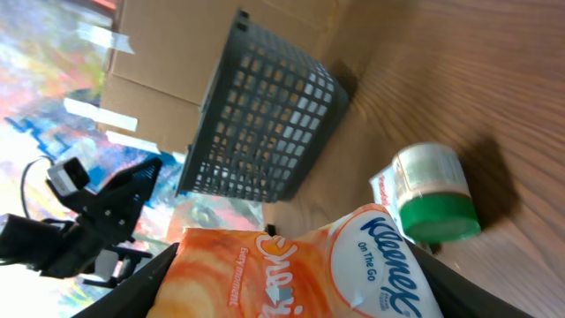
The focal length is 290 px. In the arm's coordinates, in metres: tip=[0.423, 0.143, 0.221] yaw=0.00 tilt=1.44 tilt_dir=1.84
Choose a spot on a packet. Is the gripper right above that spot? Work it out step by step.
Packet: pixel (342, 273)
Where the gripper would land: right of the image
Offset right in the image ≈ 0.024 m, ignoring height (the point only appears left of the landing spot because of the viewpoint)
Offset up in the image ≈ -0.013 m
Image right, in the arm's axes = (cos(yaw), sin(yaw)) = (cos(0.00), sin(0.00)) = (1.000, 0.000)
Image up, in the arm's axes = (-sin(yaw), cos(yaw)) = (0.000, 1.000)
Move = offset right × image right + offset up × image up = 0.024 × (1.000, 0.000) + (-0.013) × (0.000, 1.000) = (0.024, -0.013) m
New position = tip + move = (0.423, 0.143) + (0.024, -0.013) = (0.447, 0.130) m
Distance to move = √(0.024² + (-0.013)²) = 0.027 m
Lined up (within 0.02 m)? 0.027 ≥ 0.02, so no
